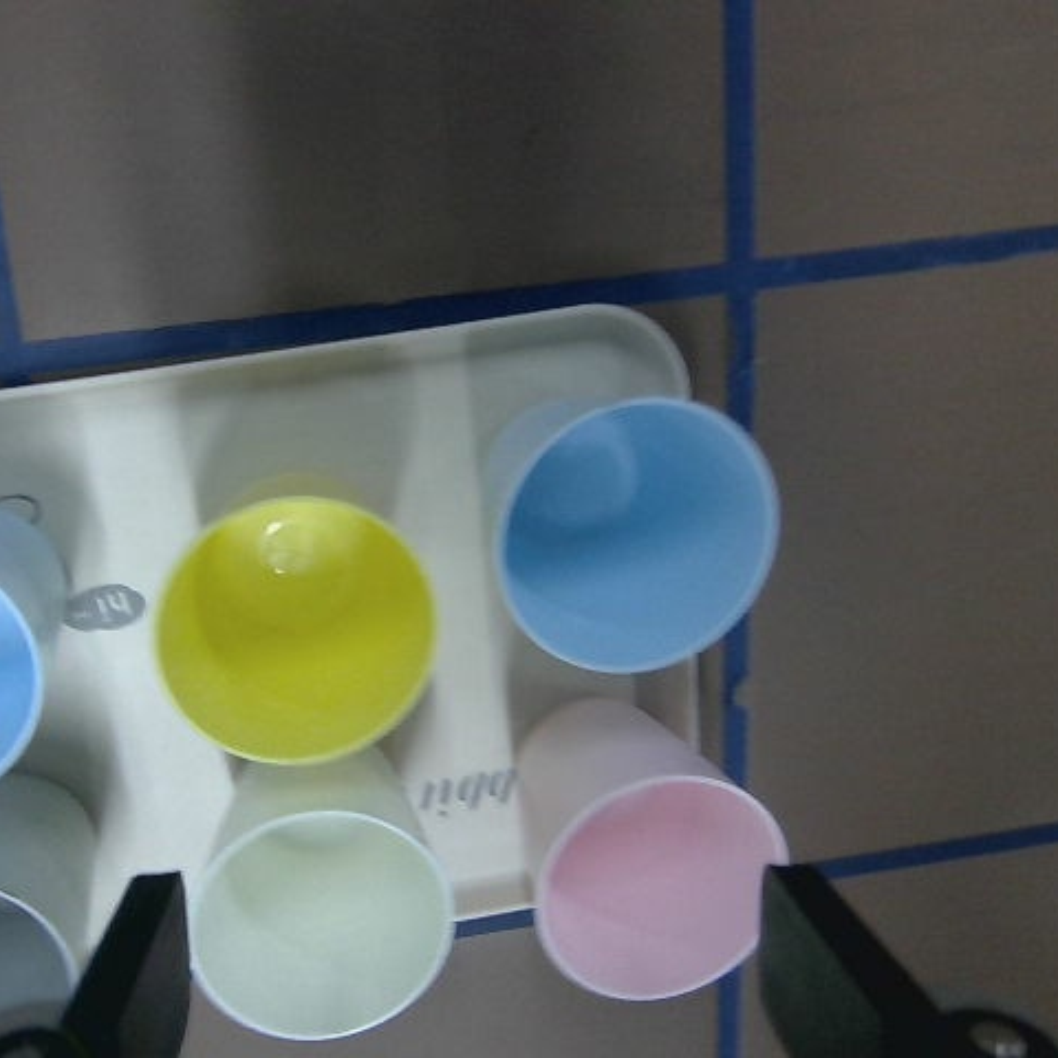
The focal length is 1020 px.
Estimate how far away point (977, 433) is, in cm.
36.5
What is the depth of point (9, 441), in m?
0.325
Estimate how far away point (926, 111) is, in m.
0.333
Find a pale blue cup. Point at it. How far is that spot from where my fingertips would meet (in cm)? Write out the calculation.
Where the fingertips would meet: pixel (469, 899), depth ≈ 16.0 cm
Pale blue cup: pixel (635, 505), depth ≈ 33.4 cm
Forward = object depth - fingertip depth = 33.4 - 16.0 = 17.4 cm
Right of the fingertips ≈ 6.8 cm
Down from the fingertips ≈ -6.6 cm
Distance = sqrt(forward^2 + right^2 + down^2) = sqrt(17.4^2 + 6.8^2 + (-6.6)^2) = 19.8 cm
